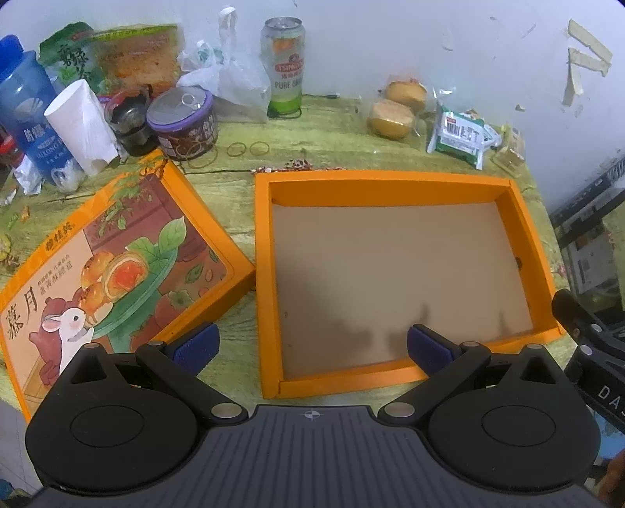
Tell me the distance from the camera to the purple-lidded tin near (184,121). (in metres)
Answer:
~0.346 m
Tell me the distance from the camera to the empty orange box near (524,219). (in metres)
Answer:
~0.349 m
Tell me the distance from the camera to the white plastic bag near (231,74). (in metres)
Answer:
~0.335 m
